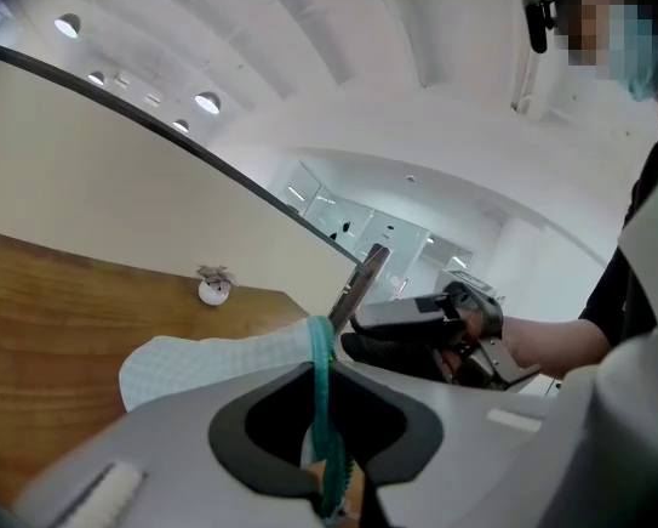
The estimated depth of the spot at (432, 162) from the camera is 63 inches.
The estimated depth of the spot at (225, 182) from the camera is 14 inches.
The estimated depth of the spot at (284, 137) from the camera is 111 inches.
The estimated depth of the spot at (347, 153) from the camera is 86 inches.
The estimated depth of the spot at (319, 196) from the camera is 167 inches.
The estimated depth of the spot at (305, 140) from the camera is 100 inches.
